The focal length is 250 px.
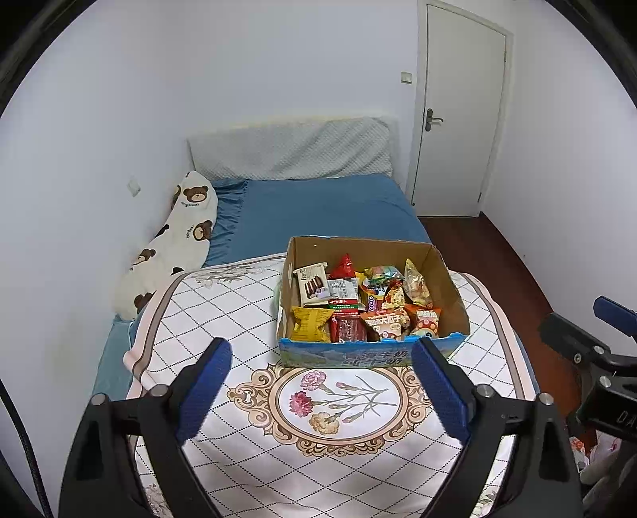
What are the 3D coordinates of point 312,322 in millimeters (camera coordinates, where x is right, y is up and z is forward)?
(-15, -87, 437)

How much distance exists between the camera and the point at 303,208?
4.720 feet

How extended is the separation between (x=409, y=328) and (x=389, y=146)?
63.68 inches

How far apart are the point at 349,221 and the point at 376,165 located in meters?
0.668

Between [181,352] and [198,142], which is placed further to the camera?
[198,142]

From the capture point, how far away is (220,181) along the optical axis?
161.5 centimetres

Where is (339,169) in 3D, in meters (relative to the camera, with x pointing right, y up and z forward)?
(0.138, 0.785, 1.703)

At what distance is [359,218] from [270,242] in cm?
53.1

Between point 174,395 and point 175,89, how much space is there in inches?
77.24

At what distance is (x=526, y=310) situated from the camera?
1.334 m

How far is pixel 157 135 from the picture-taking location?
42.54 inches

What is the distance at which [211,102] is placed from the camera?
4.146 ft

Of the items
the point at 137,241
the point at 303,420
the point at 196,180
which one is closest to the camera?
the point at 303,420

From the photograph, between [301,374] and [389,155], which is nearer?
[301,374]

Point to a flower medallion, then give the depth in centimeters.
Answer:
(338, 406), 37.5 centimeters

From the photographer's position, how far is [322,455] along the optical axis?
0.326 meters

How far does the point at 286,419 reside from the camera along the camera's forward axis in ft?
1.188

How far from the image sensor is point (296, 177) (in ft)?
5.616
